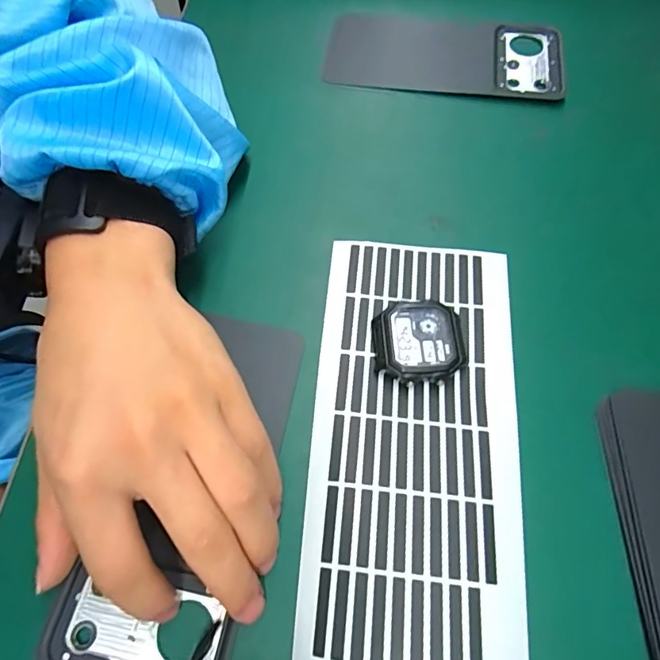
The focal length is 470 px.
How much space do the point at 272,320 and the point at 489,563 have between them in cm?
14.5

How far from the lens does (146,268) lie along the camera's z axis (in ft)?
0.655

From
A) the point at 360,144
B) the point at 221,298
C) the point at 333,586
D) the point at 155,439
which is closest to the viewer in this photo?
the point at 155,439

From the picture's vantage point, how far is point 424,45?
31.5cm

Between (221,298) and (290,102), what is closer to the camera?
(221,298)

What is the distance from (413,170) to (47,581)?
272 millimetres

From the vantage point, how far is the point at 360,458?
213 mm

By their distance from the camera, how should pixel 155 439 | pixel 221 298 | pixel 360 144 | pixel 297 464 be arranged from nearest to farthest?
pixel 155 439 < pixel 297 464 < pixel 221 298 < pixel 360 144

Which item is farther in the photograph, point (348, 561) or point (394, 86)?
point (394, 86)

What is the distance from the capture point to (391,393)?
227 mm

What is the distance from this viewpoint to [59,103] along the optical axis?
201mm

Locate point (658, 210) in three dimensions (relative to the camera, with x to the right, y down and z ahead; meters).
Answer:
(0.187, -0.069, 0.271)

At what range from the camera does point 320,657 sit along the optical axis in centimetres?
18.2

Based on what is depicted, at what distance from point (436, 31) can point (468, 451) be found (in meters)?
0.283

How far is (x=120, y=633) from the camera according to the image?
0.626 feet

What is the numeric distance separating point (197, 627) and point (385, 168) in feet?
0.835

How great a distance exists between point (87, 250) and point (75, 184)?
35 mm

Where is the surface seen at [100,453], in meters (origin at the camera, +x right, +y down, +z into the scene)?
(-0.077, 0.041, 0.157)

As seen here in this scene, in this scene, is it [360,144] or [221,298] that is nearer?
[221,298]

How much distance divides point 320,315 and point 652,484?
0.165 m

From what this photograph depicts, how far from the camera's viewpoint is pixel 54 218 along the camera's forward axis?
0.196 meters

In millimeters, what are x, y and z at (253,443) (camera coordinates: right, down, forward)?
(-30, 45, 187)

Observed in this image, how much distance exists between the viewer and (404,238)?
261mm
